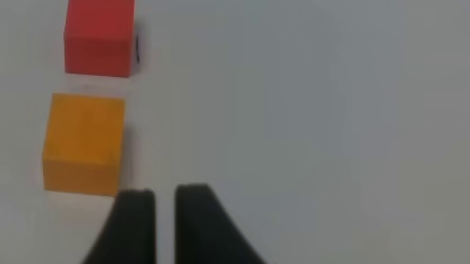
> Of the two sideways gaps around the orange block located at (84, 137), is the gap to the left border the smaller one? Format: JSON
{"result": "yes"}
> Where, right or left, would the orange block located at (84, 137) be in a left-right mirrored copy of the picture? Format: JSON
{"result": "right"}
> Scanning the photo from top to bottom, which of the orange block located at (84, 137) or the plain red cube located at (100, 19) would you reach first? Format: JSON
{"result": "the plain red cube"}
